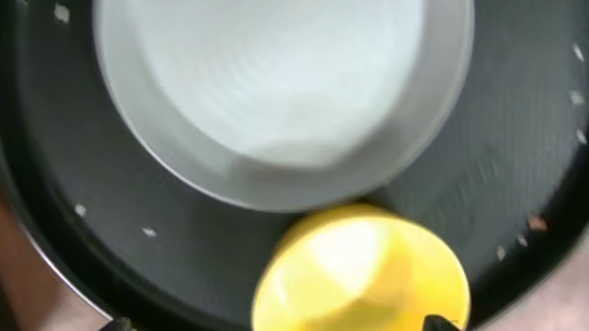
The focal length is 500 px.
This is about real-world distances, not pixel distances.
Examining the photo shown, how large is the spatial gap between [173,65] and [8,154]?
3.98 inches

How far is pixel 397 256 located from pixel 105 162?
0.607 feet

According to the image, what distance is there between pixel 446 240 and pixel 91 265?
0.222 m

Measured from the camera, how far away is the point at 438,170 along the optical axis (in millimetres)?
308

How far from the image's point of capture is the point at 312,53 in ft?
0.901

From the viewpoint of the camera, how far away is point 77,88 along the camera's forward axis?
0.269 meters

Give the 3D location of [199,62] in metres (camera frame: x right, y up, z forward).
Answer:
(-0.051, 0.056, 0.270)

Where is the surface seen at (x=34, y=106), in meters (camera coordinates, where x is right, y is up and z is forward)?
(-0.142, 0.032, 0.269)

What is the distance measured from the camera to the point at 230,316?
32.8 centimetres

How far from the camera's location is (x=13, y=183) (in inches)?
10.48

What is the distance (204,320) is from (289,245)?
97 mm

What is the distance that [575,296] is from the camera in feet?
1.170

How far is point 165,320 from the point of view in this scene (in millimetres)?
317

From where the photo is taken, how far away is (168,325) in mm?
317

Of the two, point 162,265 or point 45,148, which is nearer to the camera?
point 45,148

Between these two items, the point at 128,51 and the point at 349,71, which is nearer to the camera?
the point at 128,51

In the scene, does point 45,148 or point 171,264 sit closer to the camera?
point 45,148

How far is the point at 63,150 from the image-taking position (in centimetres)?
28.0

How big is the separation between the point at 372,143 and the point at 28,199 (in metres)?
0.197

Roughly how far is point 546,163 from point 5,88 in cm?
31.6

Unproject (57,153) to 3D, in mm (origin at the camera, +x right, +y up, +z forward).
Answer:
(-134, 7, 280)

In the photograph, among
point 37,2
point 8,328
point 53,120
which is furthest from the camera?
point 8,328

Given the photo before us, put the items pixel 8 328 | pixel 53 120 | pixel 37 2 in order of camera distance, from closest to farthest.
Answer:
1. pixel 37 2
2. pixel 53 120
3. pixel 8 328
